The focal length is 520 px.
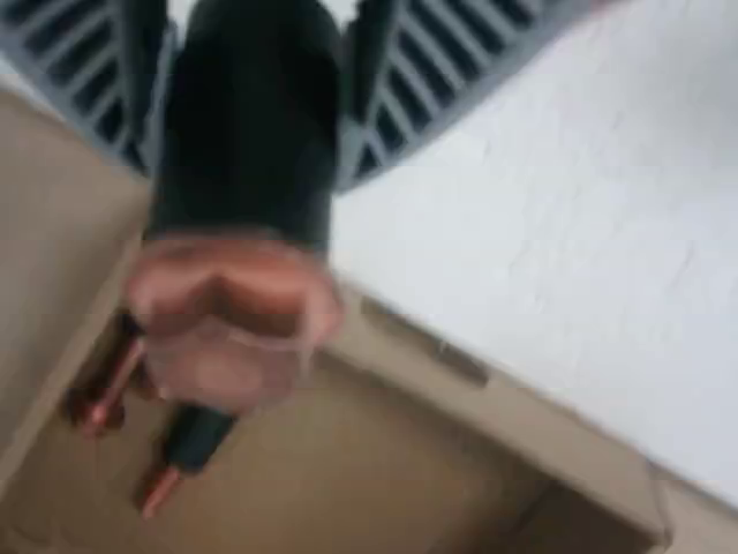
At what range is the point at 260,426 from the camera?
28.2 cm

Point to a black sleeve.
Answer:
(248,128)

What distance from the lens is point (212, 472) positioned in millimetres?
276
